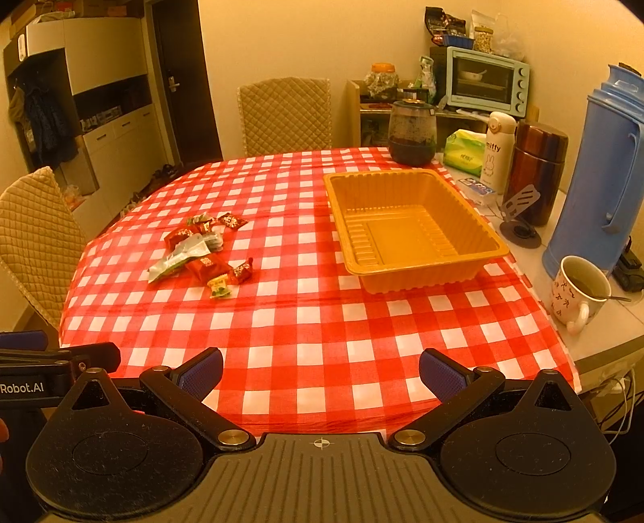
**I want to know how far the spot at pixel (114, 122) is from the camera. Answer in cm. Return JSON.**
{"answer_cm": 191.4}

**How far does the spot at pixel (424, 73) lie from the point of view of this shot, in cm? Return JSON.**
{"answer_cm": 113.7}

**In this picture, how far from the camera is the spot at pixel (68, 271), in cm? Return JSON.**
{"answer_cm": 83.8}

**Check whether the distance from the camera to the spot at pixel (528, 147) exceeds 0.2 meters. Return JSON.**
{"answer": true}

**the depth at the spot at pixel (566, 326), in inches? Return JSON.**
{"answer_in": 11.3}

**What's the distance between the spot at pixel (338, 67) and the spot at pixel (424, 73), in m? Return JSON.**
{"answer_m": 0.434}

